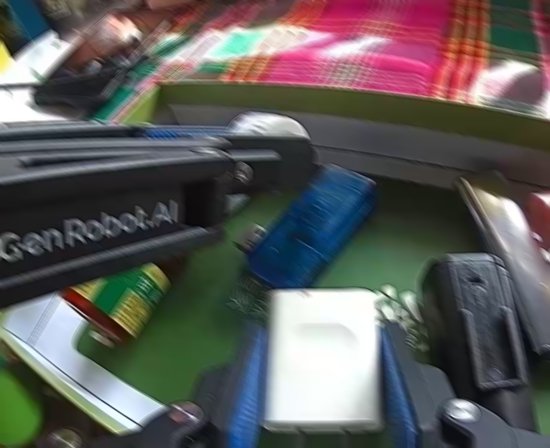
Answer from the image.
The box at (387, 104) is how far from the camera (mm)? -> 153 millimetres
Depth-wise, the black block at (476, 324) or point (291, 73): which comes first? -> the black block at (476, 324)
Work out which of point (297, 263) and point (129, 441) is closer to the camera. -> point (129, 441)
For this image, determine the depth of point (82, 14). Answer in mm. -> 481 millimetres
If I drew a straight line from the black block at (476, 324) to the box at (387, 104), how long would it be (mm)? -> 93 millimetres
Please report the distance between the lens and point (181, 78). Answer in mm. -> 263 millimetres
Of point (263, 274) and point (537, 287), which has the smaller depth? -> point (537, 287)
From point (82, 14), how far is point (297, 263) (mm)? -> 543 millimetres
